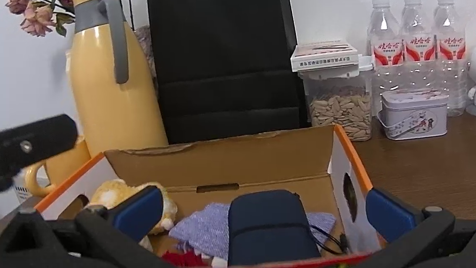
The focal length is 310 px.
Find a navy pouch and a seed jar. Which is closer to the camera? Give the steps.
Navy pouch: pixel (271, 224), depth ~ 25.0 cm
Seed jar: pixel (338, 102), depth ~ 47.4 cm
Depths: 25.0 < 47.4
Closer to the camera: navy pouch
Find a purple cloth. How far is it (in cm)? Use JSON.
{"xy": [202, 230], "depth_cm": 28.7}
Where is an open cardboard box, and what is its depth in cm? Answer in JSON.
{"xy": [223, 161], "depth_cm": 39.5}
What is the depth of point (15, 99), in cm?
83.4
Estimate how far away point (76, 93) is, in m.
0.430
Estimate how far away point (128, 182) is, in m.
0.416
